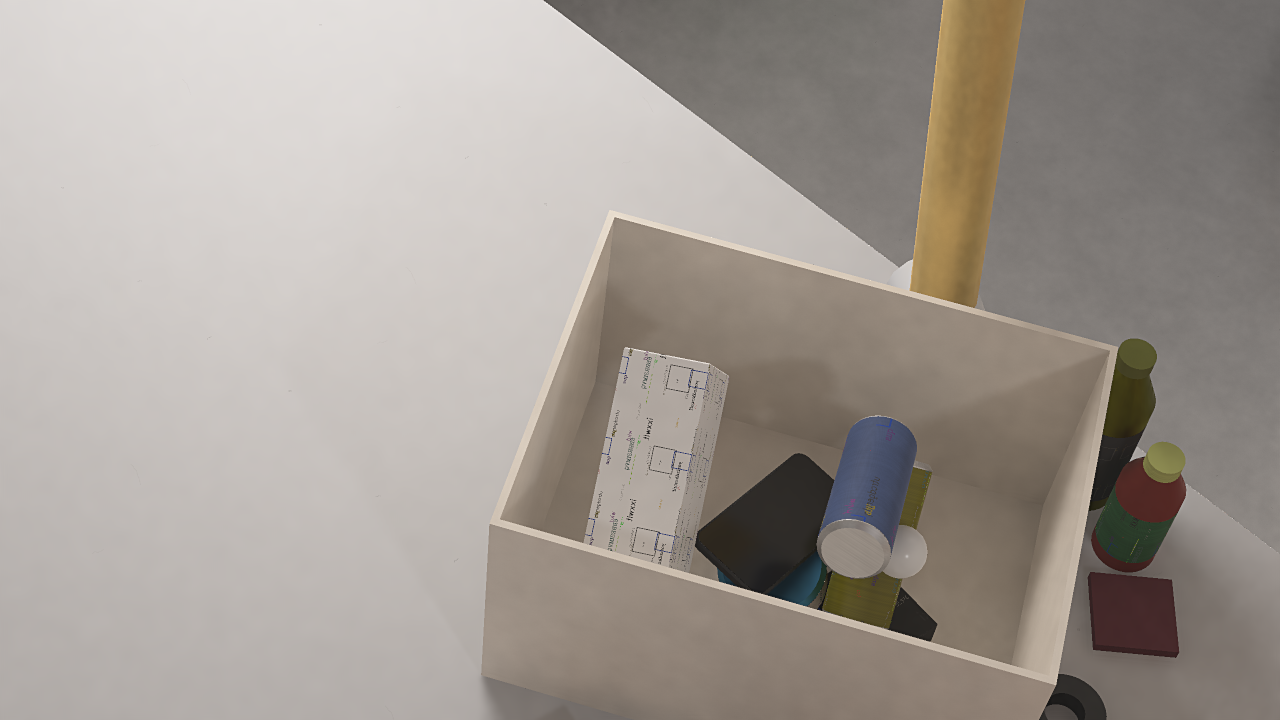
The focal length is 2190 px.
the can near x=867, y=497 depth: 1.55 m
pixel x=555, y=518 depth from viewpoint: 1.77 m
far object the tile near x=1133, y=614 vs pixel x=1097, y=337: Pixel x=1097, y=337
pixel x=993, y=308 depth: 2.79 m
the phone near x=769, y=526 observed depth: 1.68 m
lens-to-box near x=657, y=458 distance: 1.57 m
